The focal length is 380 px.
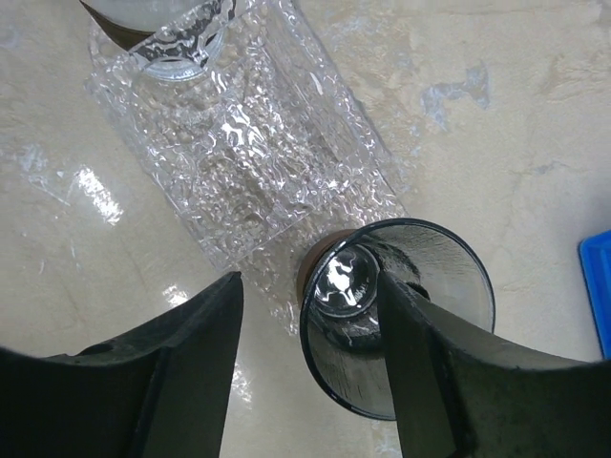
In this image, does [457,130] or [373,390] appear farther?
[457,130]

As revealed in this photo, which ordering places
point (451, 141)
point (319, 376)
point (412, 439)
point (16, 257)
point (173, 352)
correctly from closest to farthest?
point (173, 352) → point (412, 439) → point (319, 376) → point (16, 257) → point (451, 141)

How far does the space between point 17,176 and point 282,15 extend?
187mm

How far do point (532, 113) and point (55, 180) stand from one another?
332mm

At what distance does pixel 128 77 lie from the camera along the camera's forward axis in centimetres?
15.7

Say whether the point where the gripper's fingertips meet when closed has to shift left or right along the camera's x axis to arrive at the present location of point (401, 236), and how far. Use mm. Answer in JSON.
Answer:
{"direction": "right", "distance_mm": 41}

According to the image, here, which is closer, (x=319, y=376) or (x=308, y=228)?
(x=319, y=376)

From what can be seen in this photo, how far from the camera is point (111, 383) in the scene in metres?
0.05

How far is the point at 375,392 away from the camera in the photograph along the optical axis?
163 mm

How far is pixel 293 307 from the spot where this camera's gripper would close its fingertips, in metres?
0.11

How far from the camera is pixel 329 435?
0.878 ft

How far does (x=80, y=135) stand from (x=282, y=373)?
20.2 centimetres

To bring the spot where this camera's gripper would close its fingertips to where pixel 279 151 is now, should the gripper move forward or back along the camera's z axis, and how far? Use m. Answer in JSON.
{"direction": "forward", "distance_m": 0.100}

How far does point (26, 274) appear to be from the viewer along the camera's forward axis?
230 mm

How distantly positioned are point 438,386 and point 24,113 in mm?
271

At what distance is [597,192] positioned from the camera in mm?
291

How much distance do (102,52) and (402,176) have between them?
209 mm

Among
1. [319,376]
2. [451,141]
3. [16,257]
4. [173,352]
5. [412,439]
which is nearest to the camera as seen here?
[173,352]

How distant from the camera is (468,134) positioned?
27.1cm

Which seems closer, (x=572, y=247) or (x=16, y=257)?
(x=16, y=257)

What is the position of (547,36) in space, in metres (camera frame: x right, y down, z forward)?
(0.175, -0.148, 0.277)

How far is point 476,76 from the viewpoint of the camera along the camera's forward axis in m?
0.27

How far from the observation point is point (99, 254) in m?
0.24

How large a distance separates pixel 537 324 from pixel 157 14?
1.044 ft

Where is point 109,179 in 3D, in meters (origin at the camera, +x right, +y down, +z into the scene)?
(-0.128, -0.035, 0.235)

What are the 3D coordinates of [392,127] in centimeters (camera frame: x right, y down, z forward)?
(5.6, -7.5, 26.2)

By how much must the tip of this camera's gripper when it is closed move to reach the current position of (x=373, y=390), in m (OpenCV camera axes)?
(0.028, 0.050, 0.014)
